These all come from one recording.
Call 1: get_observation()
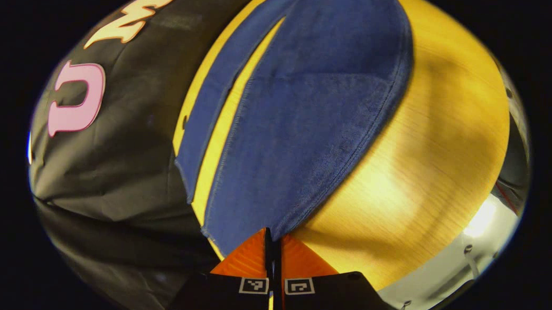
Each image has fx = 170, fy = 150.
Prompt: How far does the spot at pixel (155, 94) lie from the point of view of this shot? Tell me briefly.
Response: It's 52.1 cm away.

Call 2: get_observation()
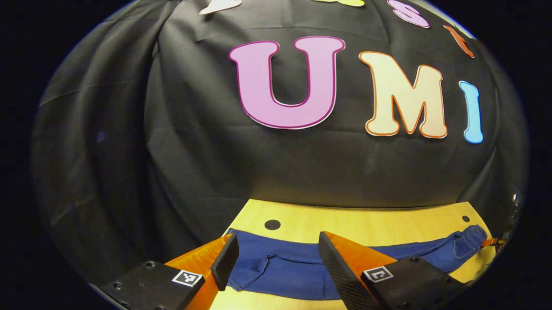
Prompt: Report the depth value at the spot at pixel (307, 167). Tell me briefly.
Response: I'd say 48.3 cm.

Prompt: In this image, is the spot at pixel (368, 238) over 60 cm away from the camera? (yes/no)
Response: No.

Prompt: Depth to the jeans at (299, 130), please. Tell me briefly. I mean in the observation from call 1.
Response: Roughly 16.1 cm from the viewpoint.

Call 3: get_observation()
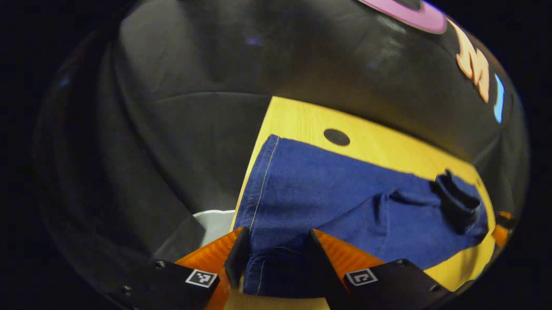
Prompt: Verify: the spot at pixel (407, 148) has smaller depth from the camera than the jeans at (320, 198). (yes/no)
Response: No.

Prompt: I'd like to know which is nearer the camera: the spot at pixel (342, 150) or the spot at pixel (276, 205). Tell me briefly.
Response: The spot at pixel (276, 205).

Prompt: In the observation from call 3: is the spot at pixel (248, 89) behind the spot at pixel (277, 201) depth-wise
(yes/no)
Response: Yes.

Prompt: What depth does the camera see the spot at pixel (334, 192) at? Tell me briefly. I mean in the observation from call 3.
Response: 17.6 cm, roughly.

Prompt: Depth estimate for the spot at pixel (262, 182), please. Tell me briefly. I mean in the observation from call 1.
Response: It's 18.8 cm away.

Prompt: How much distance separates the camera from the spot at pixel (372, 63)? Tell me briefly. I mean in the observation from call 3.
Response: Depth: 24.9 cm.

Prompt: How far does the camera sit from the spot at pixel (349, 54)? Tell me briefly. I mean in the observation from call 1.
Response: About 12.6 cm.

